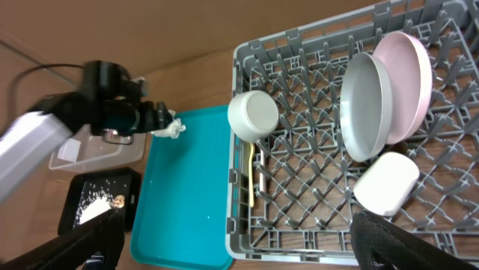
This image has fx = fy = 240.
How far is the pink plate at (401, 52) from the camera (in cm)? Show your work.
Actual span ≈ 16.3 cm
Opposite edges: (397, 31), (413, 133)
Span in the image = sqrt((413 - 397)^2 + (133 - 31)^2) = 103 px
Distance = focal length * actual span / span in the image = 240 * 16.3 / 103 = 38.0 cm
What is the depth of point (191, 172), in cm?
65.3
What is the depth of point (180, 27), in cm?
72.1
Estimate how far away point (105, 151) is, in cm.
83.6
